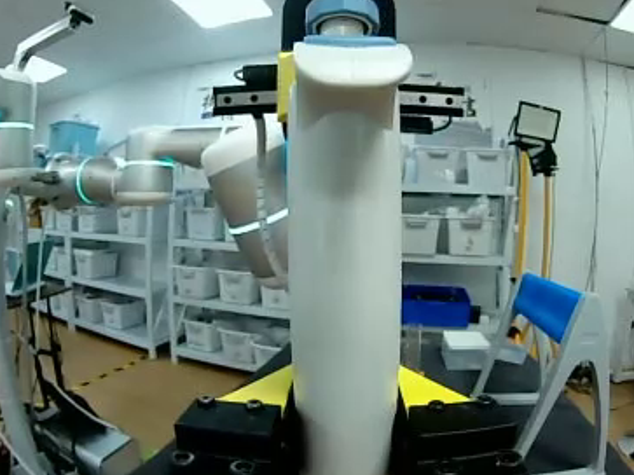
1. Distance of the point at <39, 140> relative to the point at <591, 61> (m)? Reply in plain English.
The distance separating the point at <591, 61> and the point at <39, 140> is roughly 6.40 m.
2. Between the point at <112, 4> and the point at <250, 53>, how far is it (m)? Reply in plain English.
Going straight from the point at <250, 53> to the point at <112, 4> covers 1.37 m.
3. Would you say the point at <112, 4> sits under 1.1 m away from the camera? True or false?
false
4. Estimate depth: the point at <591, 61>. I need it in m. Reply in plain English.
From where the picture was taken, the point at <591, 61> is about 2.21 m away.
5. Depth of the point at <453, 337> from the viewer (m)? Reply in plain English.
The range from the camera to the point at <453, 337> is 0.87 m.
6. Of the point at <39, 140> and the point at <166, 241>, which one is farther from the camera? Reply in plain English.
Depth comparison of the point at <166, 241> and the point at <39, 140>: the farther is the point at <39, 140>.
7. Compute the depth of the point at <250, 53> in camera coordinates. I need it in m. Reply in plain English.
From the viewpoint of this photo, the point at <250, 53> is 3.01 m away.
8. Between the point at <166, 241> and the point at <453, 337>, what's the distance (m)? Reply in plain English.
Measured point to point, the point at <166, 241> and the point at <453, 337> are 2.62 m apart.
